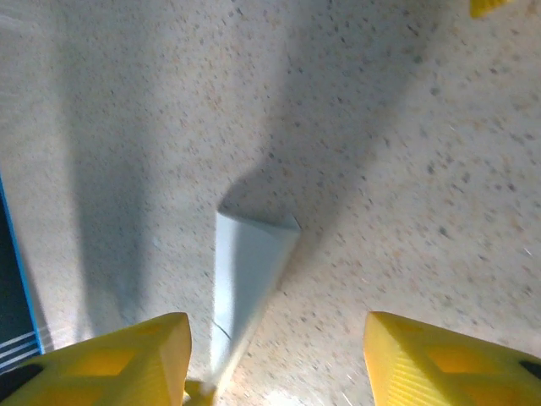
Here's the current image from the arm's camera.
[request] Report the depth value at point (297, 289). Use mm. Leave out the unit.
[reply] 226
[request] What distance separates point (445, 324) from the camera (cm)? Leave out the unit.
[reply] 17.1
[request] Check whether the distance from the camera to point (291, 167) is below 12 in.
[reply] Yes.
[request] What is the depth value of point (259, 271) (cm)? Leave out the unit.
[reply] 24.5
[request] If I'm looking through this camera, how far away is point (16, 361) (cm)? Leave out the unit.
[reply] 64.8
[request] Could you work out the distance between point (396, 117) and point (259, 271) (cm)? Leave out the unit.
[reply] 14.1
